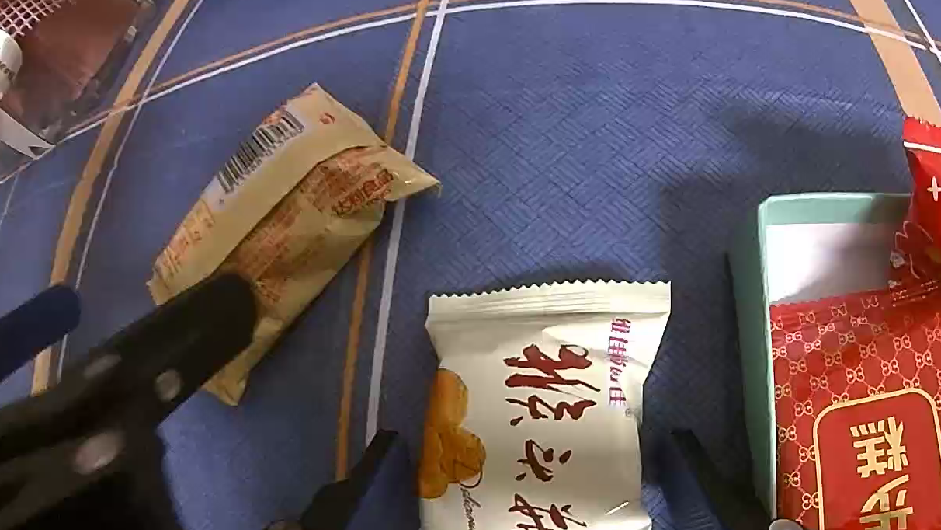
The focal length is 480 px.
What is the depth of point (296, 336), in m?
0.142
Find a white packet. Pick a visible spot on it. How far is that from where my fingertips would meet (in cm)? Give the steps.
Where the fingertips would meet: pixel (534, 441), depth: about 12.9 cm
White packet: pixel (533, 522), depth: about 9.9 cm
Ahead = object depth - fingertip depth = 9.9 - 12.9 = -3.0 cm
Right of the fingertips: about 0.0 cm
Down from the fingertips: about 1.1 cm
Total distance = sqrt(ahead^2 + right^2 + down^2) = sqrt((-3.0)^2 + 0.0^2 + 1.1^2) = 3.2 cm
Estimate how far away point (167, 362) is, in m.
0.070
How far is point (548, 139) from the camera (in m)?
0.148
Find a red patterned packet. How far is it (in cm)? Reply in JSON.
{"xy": [879, 444], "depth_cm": 8.4}
